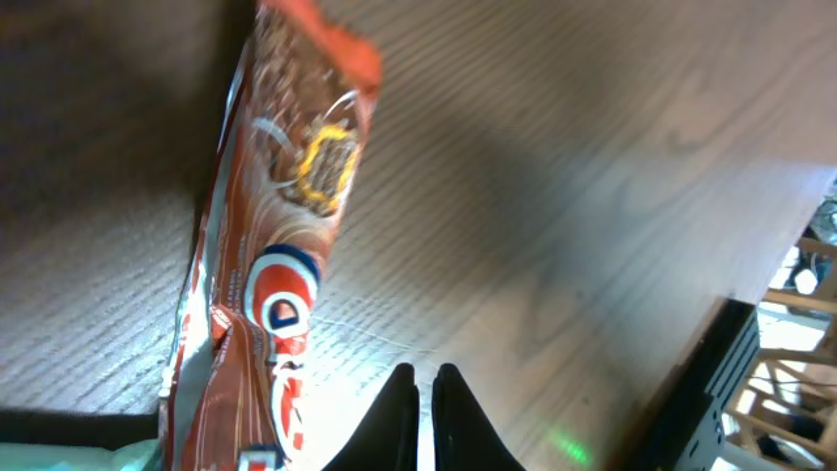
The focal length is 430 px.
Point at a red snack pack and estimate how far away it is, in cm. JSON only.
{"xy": [304, 92], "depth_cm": 11.5}
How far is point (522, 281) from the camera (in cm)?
21.8
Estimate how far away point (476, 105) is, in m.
0.18
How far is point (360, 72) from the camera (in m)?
0.13
